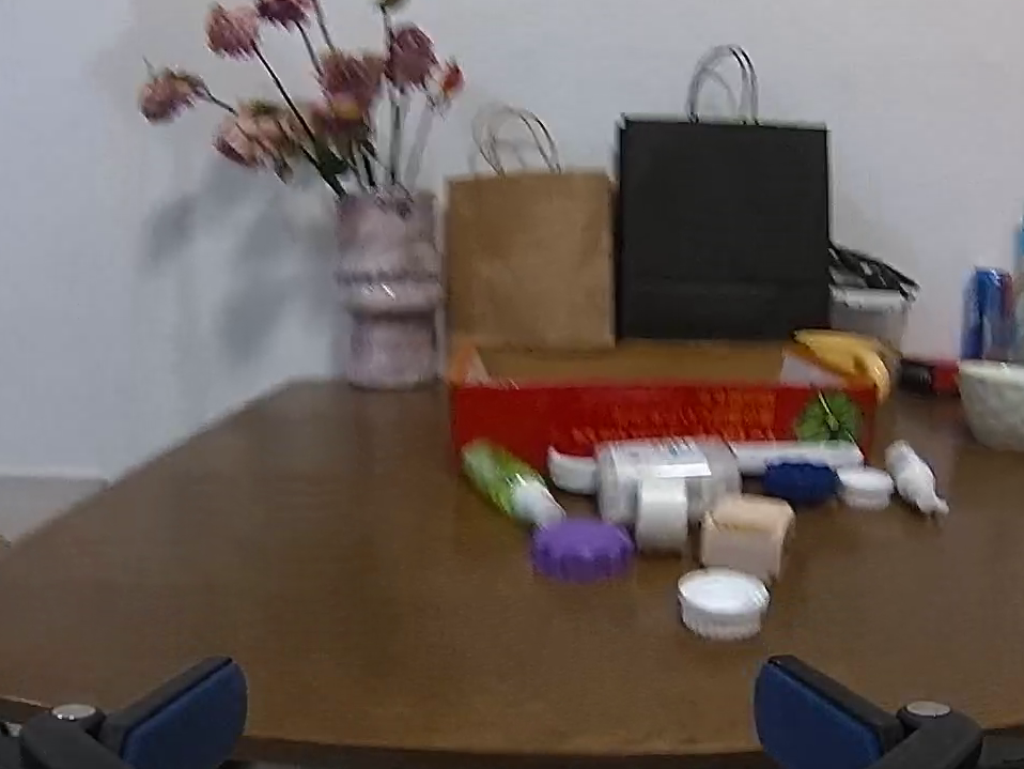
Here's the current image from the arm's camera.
If you measured straight from the shallow red cardboard box near (x=657, y=412) to the blue lid near (x=802, y=481) with a ruler, what would you get? 11.9 cm
Find the distance between the small white bottle near (x=916, y=492) and the cream plug adapter near (x=745, y=535). 17.7 cm
What is the longest measurement of the purple lid near (x=583, y=551)? 5.5 cm
Which object, the cream plug adapter or the flower vase, has more distance to the camera? the flower vase
distance camera the purple lid near (x=583, y=551) 40.7 cm
Quick one: depth of the black bag near (x=724, y=230)? 86.5 cm
